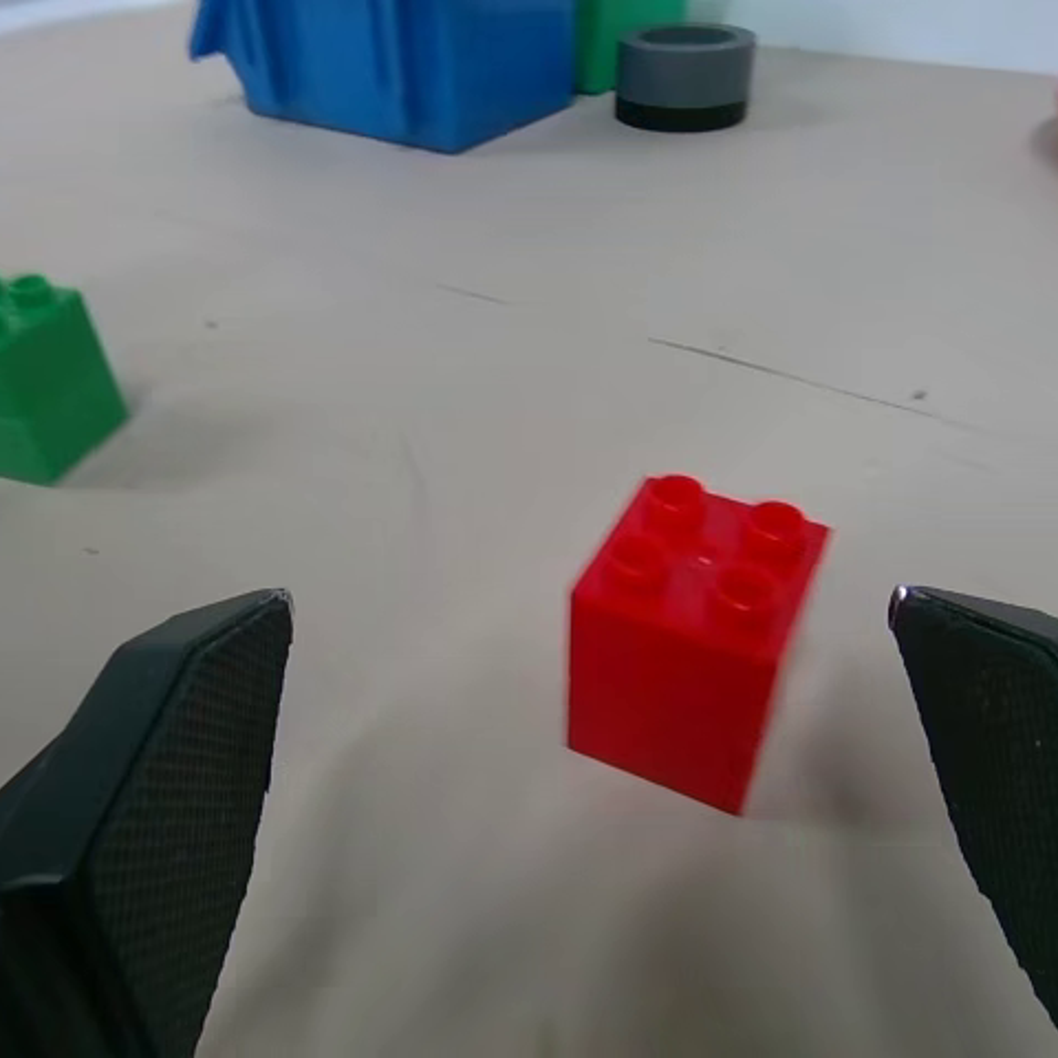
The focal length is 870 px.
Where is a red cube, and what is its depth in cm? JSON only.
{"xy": [686, 605], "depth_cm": 11.8}
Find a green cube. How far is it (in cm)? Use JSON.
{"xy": [1, 362], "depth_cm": 18.4}
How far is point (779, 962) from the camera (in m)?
0.112
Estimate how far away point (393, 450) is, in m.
0.210
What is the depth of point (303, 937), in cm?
11.8
